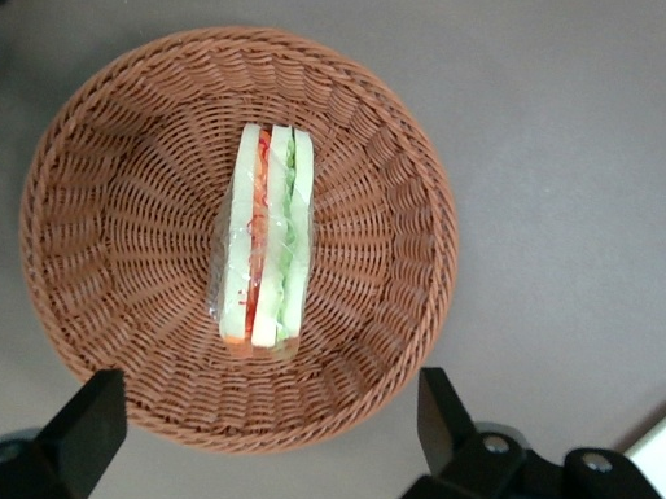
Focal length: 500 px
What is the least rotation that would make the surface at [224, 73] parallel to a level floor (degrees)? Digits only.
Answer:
51
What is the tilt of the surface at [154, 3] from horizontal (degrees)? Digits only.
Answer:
0
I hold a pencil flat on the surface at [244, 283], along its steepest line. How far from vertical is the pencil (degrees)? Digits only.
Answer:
60
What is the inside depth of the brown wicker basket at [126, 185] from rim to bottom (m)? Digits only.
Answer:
0.05
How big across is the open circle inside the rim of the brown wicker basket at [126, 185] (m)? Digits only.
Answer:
0.27
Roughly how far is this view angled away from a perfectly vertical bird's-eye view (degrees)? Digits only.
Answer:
13
